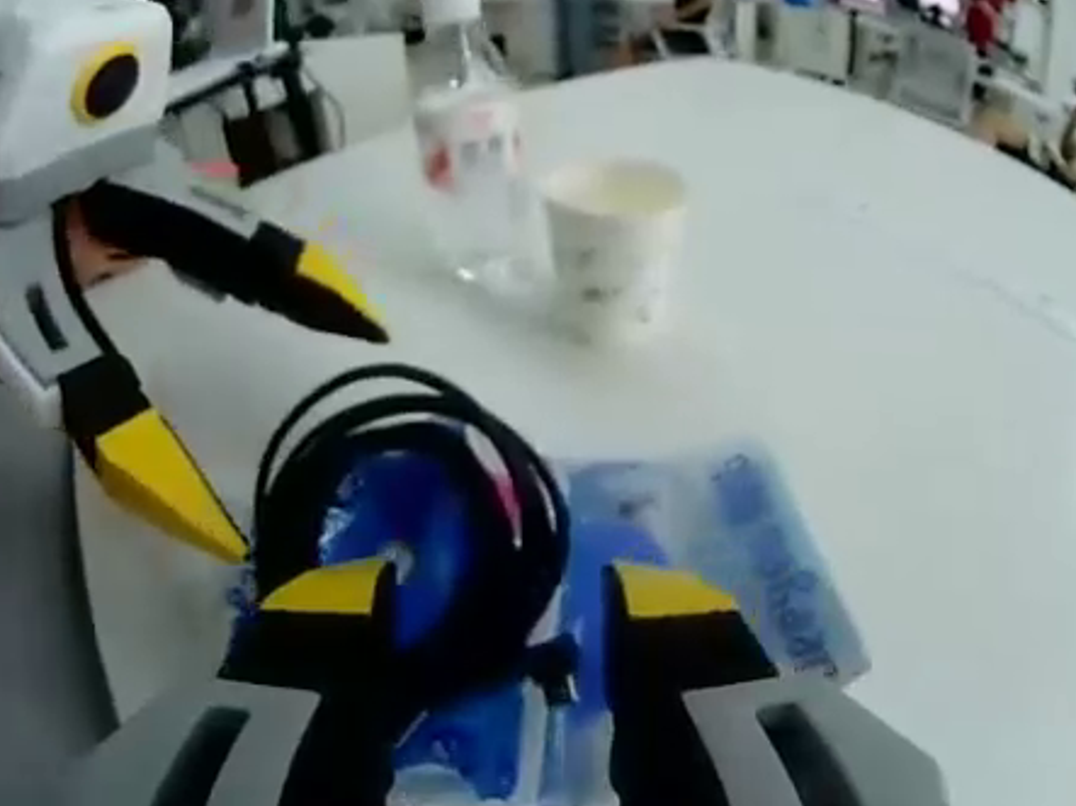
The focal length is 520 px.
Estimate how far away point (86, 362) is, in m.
0.11
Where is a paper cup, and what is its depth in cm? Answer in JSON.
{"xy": [610, 277], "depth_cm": 23.1}
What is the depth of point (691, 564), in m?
0.15
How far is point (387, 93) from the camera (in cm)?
187.9
